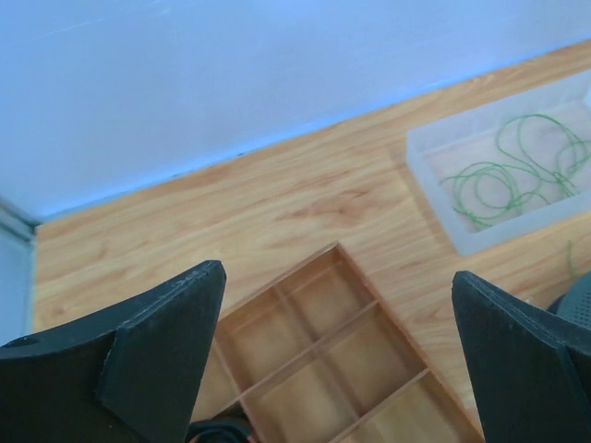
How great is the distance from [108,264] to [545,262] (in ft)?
1.85

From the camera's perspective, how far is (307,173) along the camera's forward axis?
57.9 centimetres

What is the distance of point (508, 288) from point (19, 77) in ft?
1.95

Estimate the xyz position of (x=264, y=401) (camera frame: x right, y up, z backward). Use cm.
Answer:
(-3.2, -19.1, -42.6)

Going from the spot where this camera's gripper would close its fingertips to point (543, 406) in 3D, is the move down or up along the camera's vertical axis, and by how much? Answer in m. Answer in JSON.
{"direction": "down", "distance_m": 0.019}

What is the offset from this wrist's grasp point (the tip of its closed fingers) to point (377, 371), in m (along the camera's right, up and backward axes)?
(0.073, -0.142, -0.273)

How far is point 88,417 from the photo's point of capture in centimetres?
7.6

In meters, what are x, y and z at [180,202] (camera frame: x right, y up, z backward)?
(-0.164, 0.027, -0.599)

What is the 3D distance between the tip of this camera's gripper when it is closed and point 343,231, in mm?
376

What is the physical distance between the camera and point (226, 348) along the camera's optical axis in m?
0.45

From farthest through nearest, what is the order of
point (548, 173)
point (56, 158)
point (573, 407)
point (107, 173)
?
point (107, 173) → point (56, 158) → point (548, 173) → point (573, 407)

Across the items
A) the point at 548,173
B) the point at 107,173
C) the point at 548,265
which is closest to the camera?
the point at 548,265

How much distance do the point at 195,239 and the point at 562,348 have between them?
1.716ft

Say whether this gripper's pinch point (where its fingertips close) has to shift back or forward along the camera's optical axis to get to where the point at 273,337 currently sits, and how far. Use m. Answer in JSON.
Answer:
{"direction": "forward", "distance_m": 0.315}

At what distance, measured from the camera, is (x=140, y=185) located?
0.63 metres

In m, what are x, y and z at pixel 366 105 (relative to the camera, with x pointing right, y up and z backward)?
(0.111, 0.181, -0.615)

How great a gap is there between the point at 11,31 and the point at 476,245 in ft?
1.77

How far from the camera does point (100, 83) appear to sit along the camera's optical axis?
1.614ft

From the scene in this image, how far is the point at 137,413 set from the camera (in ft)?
0.30

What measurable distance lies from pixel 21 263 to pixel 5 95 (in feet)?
0.81

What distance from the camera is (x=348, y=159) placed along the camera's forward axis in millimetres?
580

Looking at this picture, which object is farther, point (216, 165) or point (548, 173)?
point (216, 165)

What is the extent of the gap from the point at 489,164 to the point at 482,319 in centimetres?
47.5

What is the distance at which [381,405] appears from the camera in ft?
1.22

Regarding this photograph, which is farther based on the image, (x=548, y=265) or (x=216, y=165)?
(x=216, y=165)

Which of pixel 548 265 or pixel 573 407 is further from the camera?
pixel 548 265

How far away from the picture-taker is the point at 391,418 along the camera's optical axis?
39.6cm
